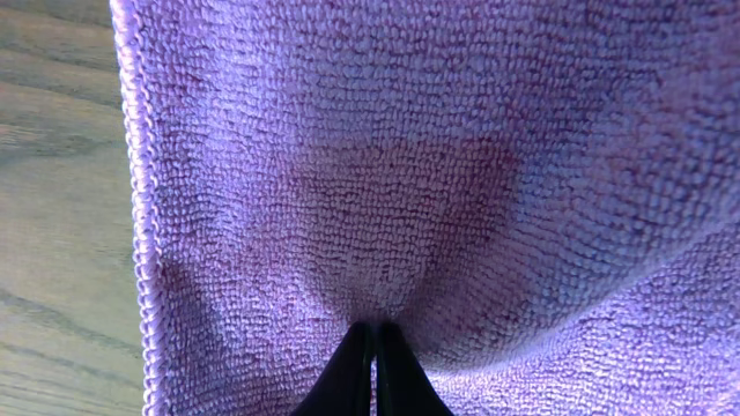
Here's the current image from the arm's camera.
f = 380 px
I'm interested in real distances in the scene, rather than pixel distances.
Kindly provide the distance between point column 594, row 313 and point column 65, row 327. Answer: 13.7 centimetres.
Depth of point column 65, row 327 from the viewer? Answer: 10.6 centimetres.
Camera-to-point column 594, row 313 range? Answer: 7.7 centimetres.
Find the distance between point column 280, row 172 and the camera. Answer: 7.1 centimetres.
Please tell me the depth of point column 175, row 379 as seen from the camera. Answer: 9.0 centimetres.
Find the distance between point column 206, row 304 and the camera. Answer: 8.5 centimetres.
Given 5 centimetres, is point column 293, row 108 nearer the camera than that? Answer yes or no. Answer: No.
